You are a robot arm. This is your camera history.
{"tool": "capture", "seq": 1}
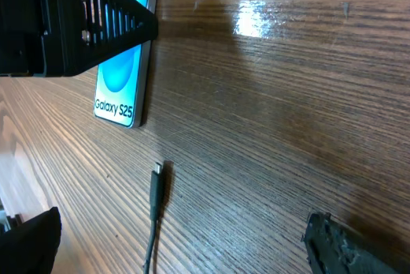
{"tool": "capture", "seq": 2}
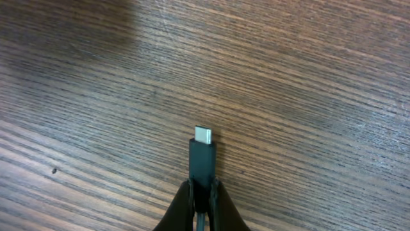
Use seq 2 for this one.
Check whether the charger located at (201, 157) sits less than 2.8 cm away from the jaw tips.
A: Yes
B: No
A
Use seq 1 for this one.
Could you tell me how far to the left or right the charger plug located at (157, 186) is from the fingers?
1.8 cm left.
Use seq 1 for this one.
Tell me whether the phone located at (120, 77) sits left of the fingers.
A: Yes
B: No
A
